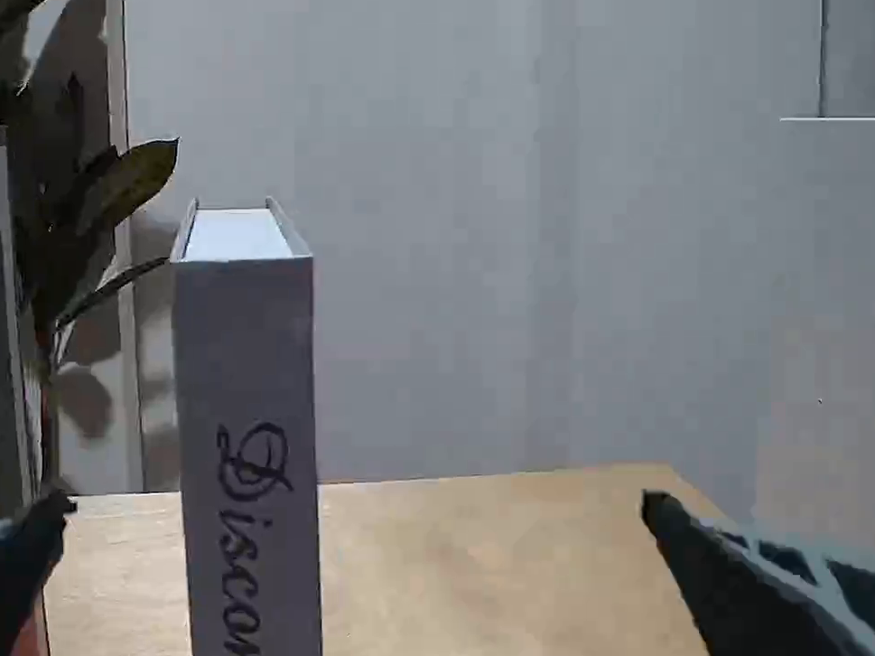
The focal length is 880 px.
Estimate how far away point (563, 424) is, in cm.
166.0
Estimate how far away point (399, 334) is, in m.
1.753
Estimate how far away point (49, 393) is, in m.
1.444
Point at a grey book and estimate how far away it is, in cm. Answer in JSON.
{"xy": [238, 264], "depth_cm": 18.3}
